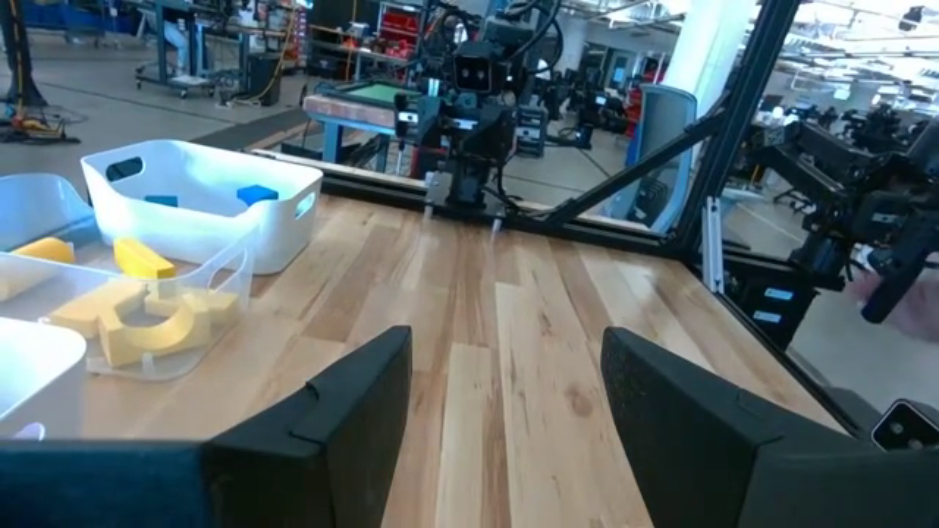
Q1. What's the distance between the gripper's fingertips and the yellow block @ (141, 264)? Reply in plain English.
A1. The fingertips are 381mm from the yellow block @ (141, 264).

